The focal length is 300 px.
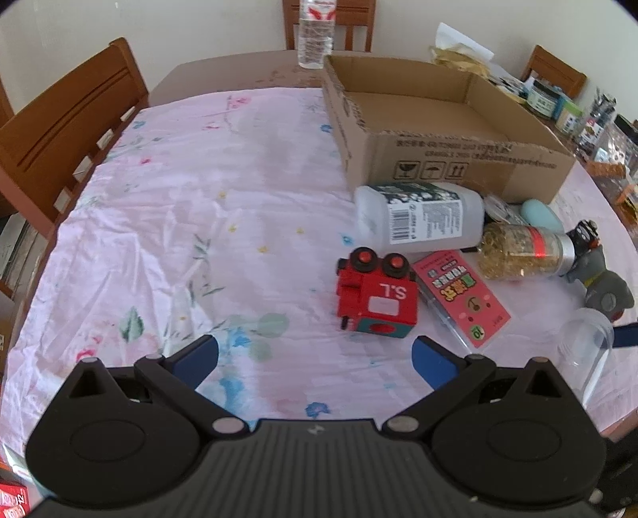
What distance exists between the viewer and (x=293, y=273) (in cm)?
21.0

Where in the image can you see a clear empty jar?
[586,347]

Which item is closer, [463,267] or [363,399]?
[363,399]

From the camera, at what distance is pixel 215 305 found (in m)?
0.19

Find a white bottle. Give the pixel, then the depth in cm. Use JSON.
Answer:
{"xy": [419, 218], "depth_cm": 17.8}

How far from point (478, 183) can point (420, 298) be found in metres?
0.13

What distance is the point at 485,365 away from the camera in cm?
8.3

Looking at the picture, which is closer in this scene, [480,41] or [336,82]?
[336,82]

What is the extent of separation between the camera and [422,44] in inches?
40.26

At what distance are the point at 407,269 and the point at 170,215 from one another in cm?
19.9

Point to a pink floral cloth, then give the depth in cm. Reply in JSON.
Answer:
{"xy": [199, 239], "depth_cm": 22.2}

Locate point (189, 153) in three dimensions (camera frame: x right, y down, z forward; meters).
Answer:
(-0.141, -0.127, 0.292)

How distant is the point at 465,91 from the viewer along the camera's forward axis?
377 mm

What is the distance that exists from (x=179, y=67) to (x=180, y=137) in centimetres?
40.5

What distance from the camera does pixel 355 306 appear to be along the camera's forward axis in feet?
0.57

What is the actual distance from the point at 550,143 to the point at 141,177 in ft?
1.52

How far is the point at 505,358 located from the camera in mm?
174

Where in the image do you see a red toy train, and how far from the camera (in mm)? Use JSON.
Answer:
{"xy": [377, 299], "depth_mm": 171}

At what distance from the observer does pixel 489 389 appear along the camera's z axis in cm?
8.0

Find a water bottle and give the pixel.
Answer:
(316, 32)

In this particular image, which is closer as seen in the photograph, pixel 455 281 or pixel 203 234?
pixel 455 281

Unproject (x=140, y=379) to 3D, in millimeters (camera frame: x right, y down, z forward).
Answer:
(-56, 36, 78)

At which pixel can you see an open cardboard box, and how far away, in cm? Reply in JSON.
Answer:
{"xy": [459, 159], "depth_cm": 21.0}
